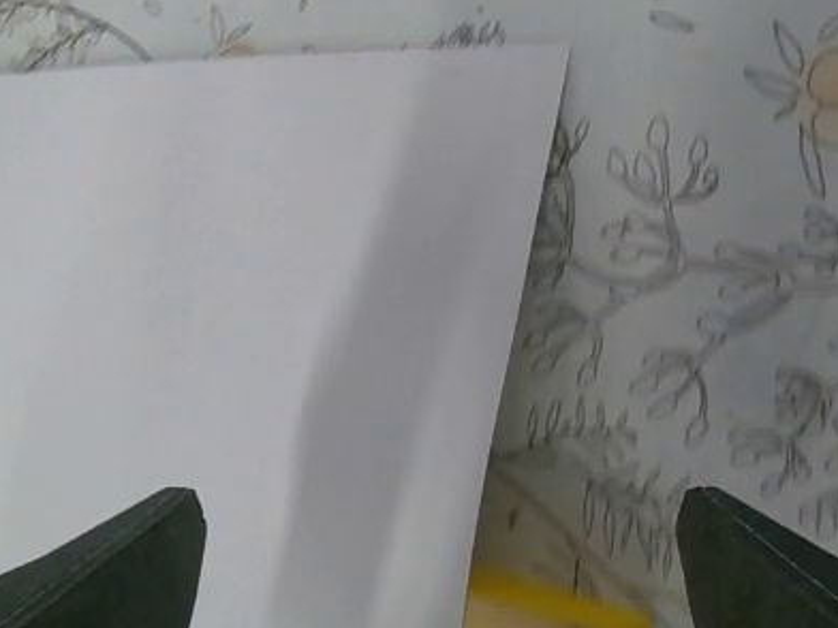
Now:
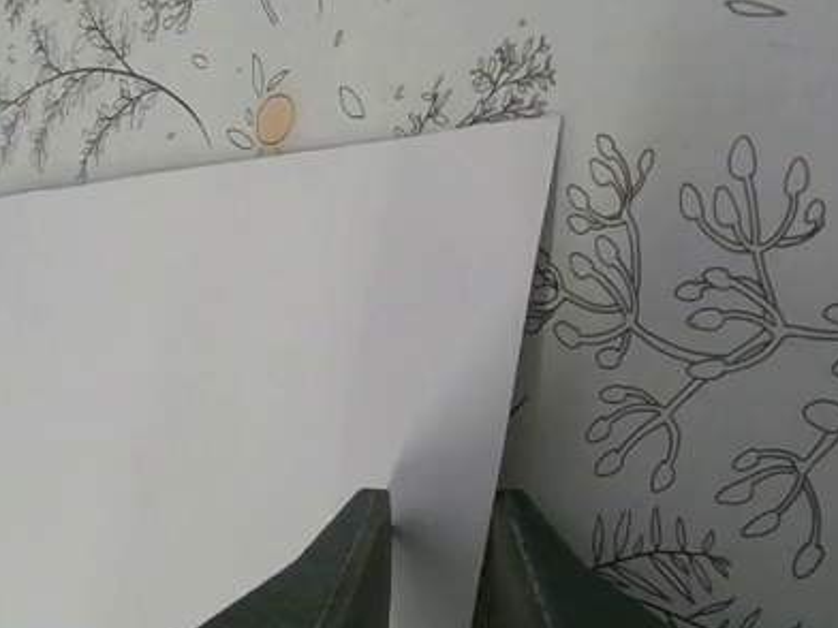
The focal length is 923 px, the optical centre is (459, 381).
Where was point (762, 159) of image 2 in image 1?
[673, 134]
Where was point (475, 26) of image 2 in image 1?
[438, 7]
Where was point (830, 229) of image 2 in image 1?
[721, 190]
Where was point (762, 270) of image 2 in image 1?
[669, 217]
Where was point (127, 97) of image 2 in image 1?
[66, 32]
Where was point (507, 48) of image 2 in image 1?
[466, 28]
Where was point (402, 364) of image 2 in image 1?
[361, 285]
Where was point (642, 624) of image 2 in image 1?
on the gripper
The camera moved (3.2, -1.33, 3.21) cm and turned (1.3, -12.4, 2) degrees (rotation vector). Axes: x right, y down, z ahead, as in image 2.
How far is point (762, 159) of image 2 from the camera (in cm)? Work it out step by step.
In image 1: (673, 134)
Lens distortion: small
With the camera's turn undone = (673, 134) rotated by (-1.3, 12.4, -2) degrees = (887, 127)
Shift in x = 887 - 762 = 125 px
Pixels from centre = 887 - 459 = 428 px
Depth = (focal length * move right - pixels from centre * move ahead) / shift = (923 * 3.2 - 428 * 3.21) / 125 = (2953.6 - 1373.88) / 125 = 1579.72 / 125 = 12.6 cm
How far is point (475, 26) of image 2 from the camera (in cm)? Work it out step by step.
In image 1: (438, 7)
Lens distortion: small
With the camera's turn undone = (438, 7) rotated by (-1.3, 12.4, -2) degrees = (626, 23)
Shift in x = 626 - 475 = 151 px
Pixels from centre = 626 - 459 = 167 px
Depth = (focal length * move right - pixels from centre * move ahead) / shift = (923 * 3.2 - 167 * 3.21) / 151 = (2953.6 - 536.07) / 151 = 2417.53 / 151 = 16.0 cm
